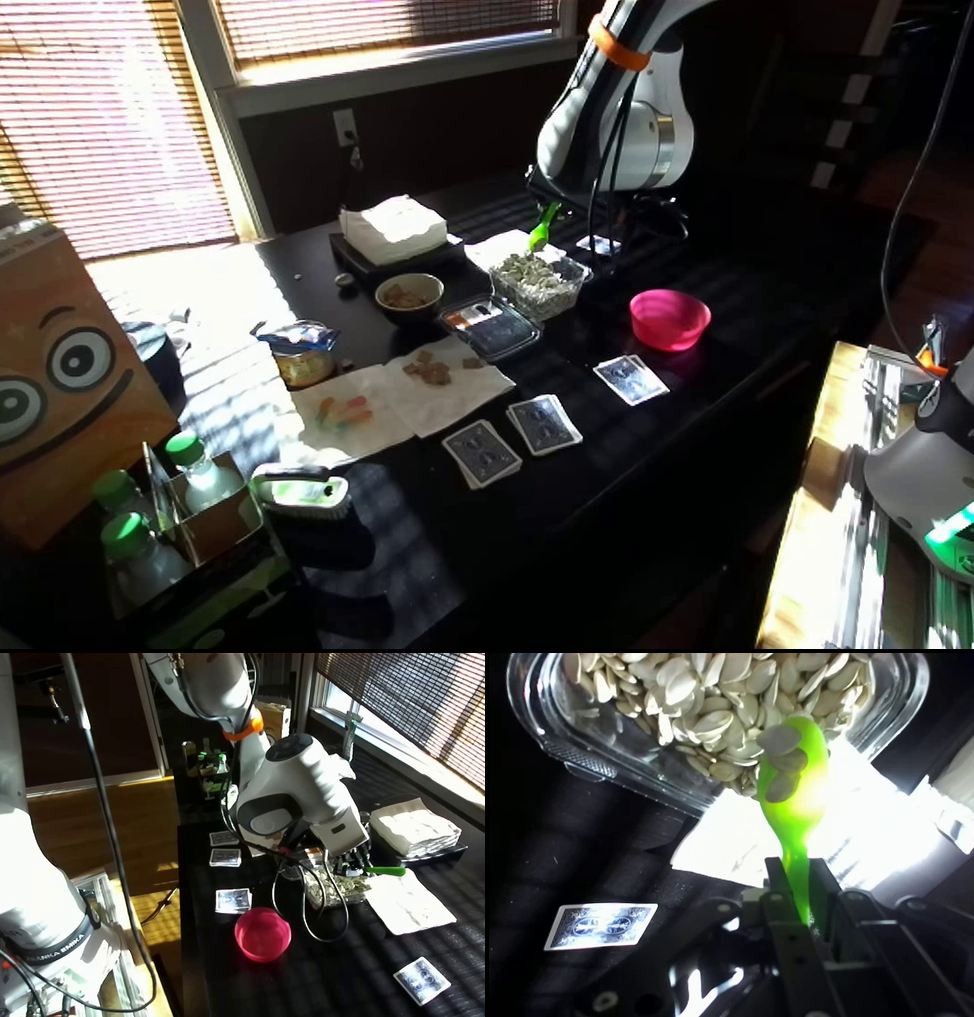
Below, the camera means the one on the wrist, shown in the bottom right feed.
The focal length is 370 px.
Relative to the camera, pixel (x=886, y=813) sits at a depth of 39.8cm.
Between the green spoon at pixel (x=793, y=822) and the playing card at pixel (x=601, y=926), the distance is 27.6cm.
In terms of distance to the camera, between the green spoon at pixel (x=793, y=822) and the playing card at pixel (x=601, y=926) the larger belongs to the playing card.
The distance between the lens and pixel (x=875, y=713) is 24.0cm.
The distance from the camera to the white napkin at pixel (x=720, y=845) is 32.4cm.
